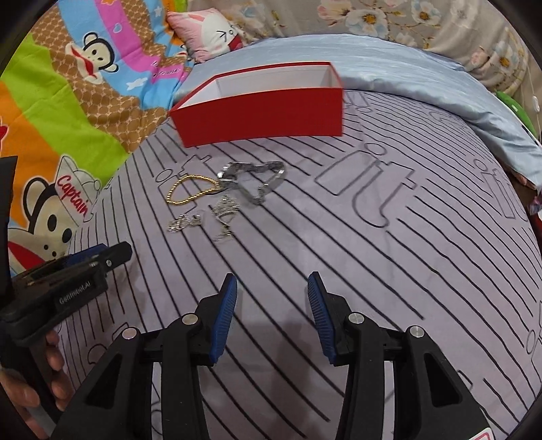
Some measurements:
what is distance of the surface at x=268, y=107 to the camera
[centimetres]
Close to 21.6cm.

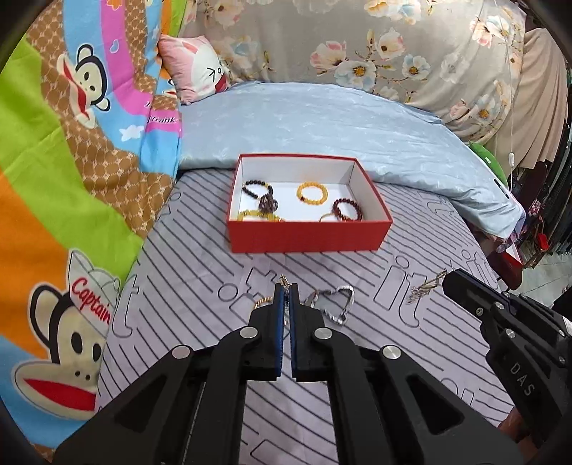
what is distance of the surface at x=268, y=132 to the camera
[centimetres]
Close to 52.2cm.

